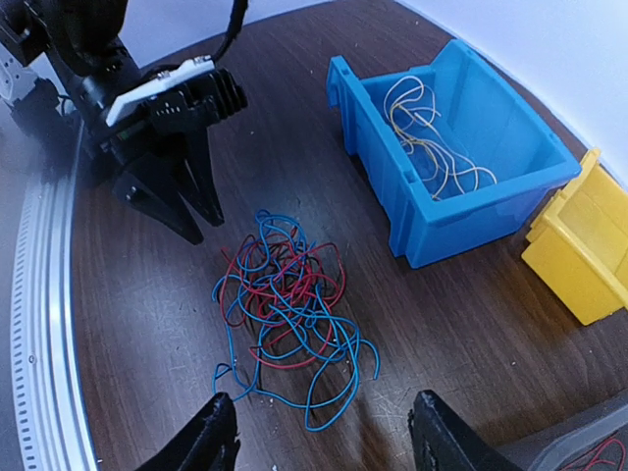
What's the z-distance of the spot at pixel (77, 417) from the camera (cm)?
Around 24.8 centimetres.
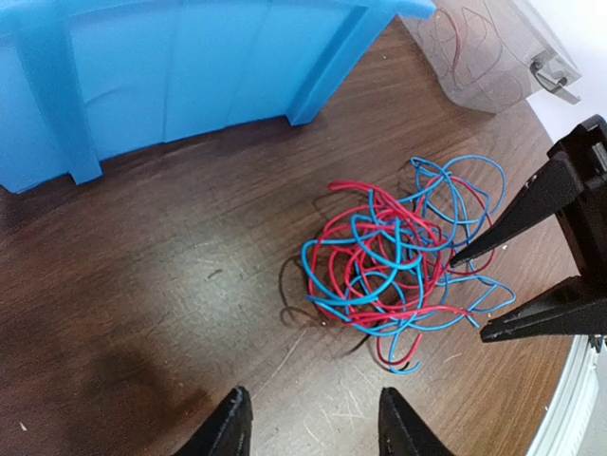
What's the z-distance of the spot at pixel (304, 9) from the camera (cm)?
Around 11.0 centimetres.
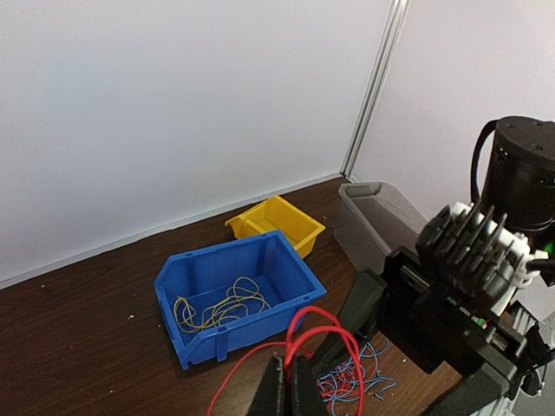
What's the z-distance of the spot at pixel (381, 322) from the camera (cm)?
Around 17.6 centimetres.
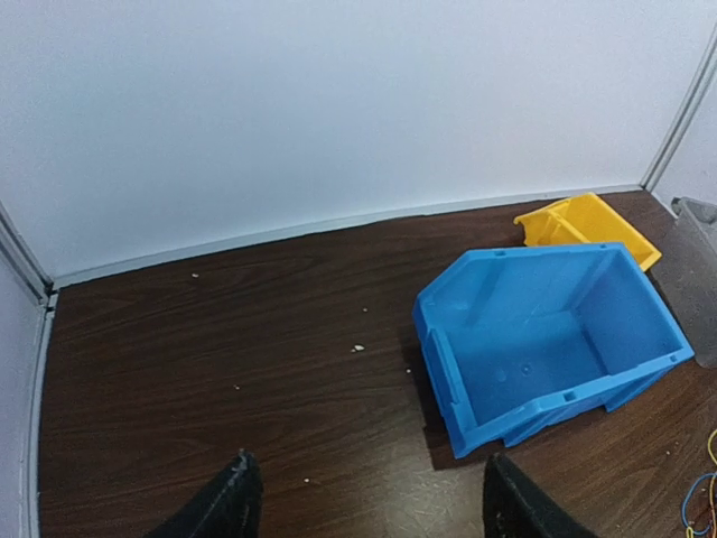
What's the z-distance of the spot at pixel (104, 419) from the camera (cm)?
Around 29.4 centimetres.
